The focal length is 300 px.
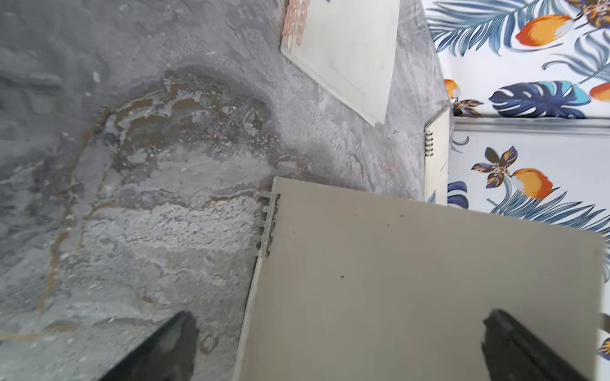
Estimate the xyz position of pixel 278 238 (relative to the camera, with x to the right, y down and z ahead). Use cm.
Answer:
(-1.7, 3.0, 21.7)

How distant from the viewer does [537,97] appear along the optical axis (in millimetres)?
639

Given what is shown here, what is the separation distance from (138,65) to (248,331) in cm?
17.5

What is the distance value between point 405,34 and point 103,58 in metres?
0.40

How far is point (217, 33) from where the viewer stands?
0.591ft

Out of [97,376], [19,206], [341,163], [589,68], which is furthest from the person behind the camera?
[589,68]

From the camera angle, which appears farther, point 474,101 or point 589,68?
point 474,101

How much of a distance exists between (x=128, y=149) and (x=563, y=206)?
0.86m

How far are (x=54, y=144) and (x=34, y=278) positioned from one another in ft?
0.16

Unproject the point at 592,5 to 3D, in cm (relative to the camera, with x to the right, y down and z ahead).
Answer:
(45.2, -27.1, 39.5)

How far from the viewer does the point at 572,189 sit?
648 mm

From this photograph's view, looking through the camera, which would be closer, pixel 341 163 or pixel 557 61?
pixel 341 163

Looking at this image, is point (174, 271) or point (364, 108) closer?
point (174, 271)

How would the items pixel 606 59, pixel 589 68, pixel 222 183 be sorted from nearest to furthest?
pixel 222 183 → pixel 606 59 → pixel 589 68

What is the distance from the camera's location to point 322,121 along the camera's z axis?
277 mm

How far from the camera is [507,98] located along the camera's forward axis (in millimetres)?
684

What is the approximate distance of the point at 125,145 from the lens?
0.15 metres

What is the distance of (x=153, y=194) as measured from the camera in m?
0.17

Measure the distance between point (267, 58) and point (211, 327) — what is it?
0.17 m

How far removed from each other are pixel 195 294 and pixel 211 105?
106mm

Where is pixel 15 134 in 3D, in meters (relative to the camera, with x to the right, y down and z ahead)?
(-0.105, -0.020, 0.124)

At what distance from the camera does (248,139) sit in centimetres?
21.1

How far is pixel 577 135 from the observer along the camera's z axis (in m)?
0.66
